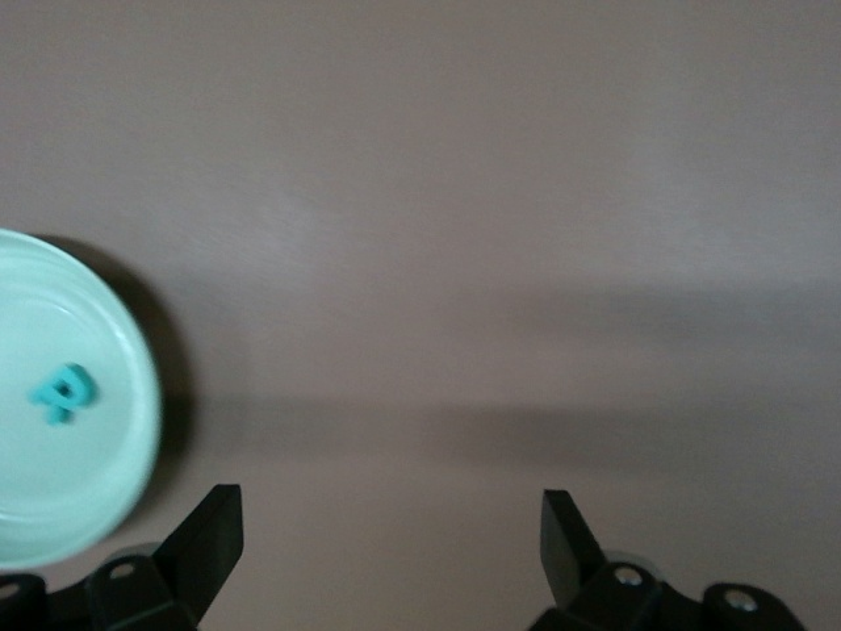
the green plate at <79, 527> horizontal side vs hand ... left
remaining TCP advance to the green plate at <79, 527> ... 13.3 cm
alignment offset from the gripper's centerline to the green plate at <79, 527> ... left 19.8 cm and down 7.4 cm
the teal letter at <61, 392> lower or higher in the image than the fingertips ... higher
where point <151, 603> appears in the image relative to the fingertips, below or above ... below
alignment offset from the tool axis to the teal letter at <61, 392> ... left 20.7 cm and up 0.7 cm
